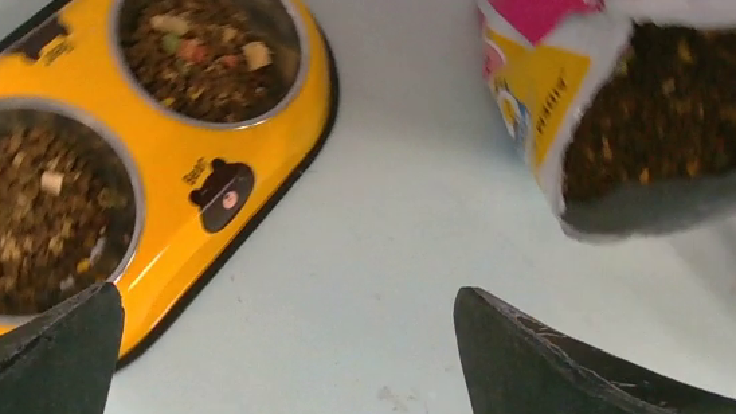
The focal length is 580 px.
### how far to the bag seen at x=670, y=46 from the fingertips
About 38.8 cm

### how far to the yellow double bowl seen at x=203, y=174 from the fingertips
About 23.7 cm

